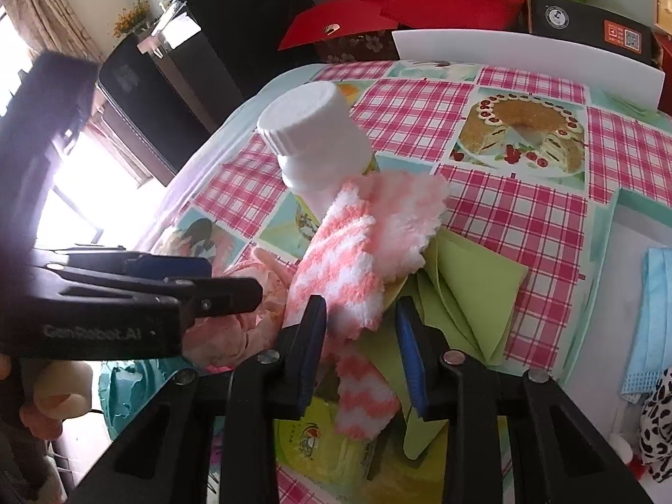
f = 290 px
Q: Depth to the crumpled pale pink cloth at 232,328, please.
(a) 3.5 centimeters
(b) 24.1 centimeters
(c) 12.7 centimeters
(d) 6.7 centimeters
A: (c) 12.7 centimeters
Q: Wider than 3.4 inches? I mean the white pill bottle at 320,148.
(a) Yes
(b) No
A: (b) No
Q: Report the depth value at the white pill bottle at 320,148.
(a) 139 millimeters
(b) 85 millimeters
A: (a) 139 millimeters
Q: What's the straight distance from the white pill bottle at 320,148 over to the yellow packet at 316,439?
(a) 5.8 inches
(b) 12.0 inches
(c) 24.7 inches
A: (a) 5.8 inches
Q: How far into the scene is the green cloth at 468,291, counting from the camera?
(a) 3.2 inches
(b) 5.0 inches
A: (b) 5.0 inches
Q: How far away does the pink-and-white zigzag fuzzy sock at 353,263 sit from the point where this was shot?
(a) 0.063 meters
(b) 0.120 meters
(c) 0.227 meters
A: (b) 0.120 meters
